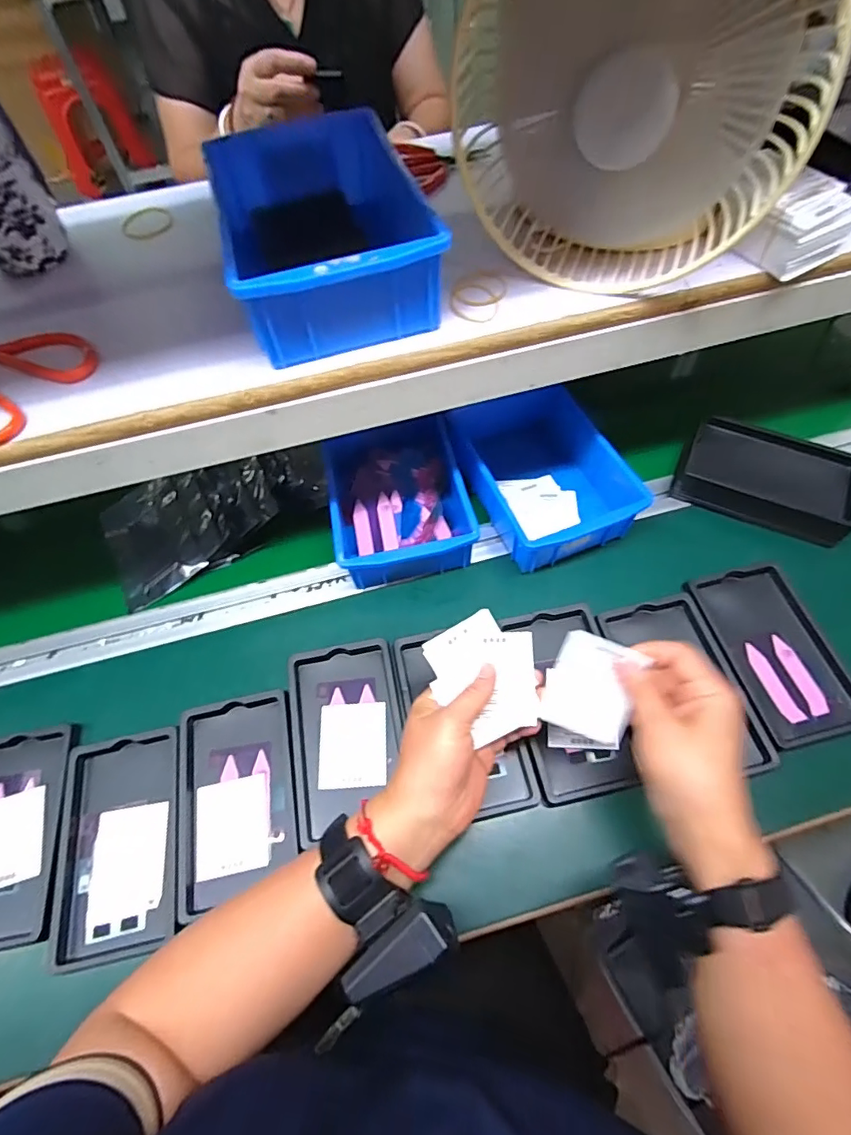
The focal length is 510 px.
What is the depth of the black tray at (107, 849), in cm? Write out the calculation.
Opposite edges: (116, 739), (113, 958)
Actual span ≈ 17.7 cm
Apparent span = √((116 - 113)² + (958 - 739)²) = 219 px
Distance from the camera = focal length · actual span / apparent span = 510 · 17.7 / 219 = 41.2 cm
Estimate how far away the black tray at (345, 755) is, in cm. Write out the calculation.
Opposite edges: (305, 653), (317, 842)
Actual span ≈ 16.4 cm
Apparent span = √((317 - 305)² + (842 - 653)²) = 189 px
Distance from the camera = focal length · actual span / apparent span = 510 · 16.4 / 189 = 44.3 cm
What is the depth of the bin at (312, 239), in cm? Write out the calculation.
Opposite edges: (299, 120), (356, 350)
Actual span ≈ 17.0 cm
Apparent span = √((356 - 299)² + (350 - 120)²) = 237 px
Distance from the camera = focal length · actual span / apparent span = 510 · 17.0 / 237 = 36.6 cm
